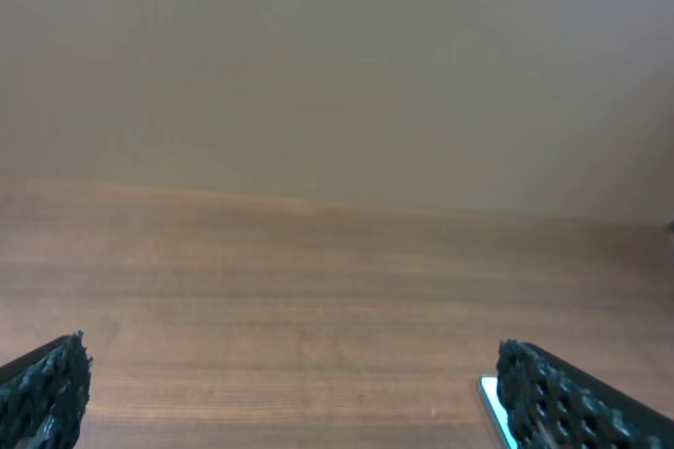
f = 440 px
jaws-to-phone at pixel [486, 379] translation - 16.5 centimetres to the right; 24.0 centimetres down; 21.3 centimetres forward
